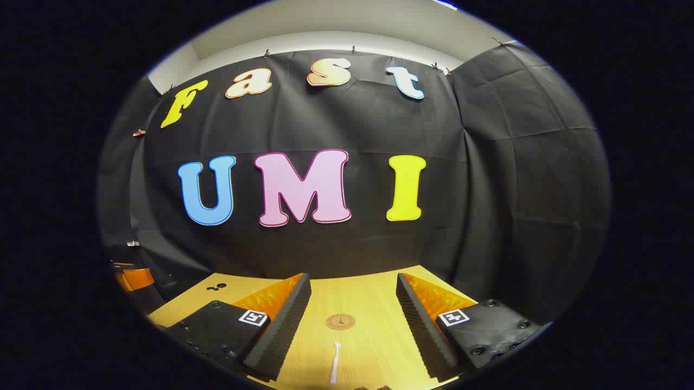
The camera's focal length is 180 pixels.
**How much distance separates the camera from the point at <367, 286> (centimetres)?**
About 62.1 centimetres from the camera.

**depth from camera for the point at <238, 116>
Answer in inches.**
Estimated at 22.0 inches.

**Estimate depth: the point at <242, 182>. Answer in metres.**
0.582 metres.

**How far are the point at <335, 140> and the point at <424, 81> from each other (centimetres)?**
About 76.6 centimetres, straight-line.

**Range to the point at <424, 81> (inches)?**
Estimated at 29.6 inches.

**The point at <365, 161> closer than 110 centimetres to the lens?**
yep

